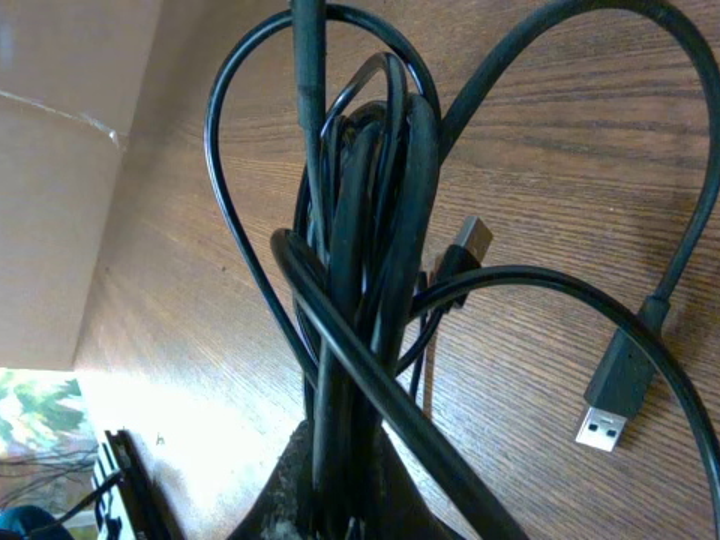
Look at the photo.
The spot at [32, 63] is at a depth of 701 mm.
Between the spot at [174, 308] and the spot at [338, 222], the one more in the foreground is the spot at [338, 222].
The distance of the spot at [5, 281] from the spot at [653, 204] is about 861 mm.
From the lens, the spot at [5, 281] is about 733 mm away.
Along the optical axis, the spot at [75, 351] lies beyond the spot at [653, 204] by 654 mm.
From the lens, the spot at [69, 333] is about 805 mm away.
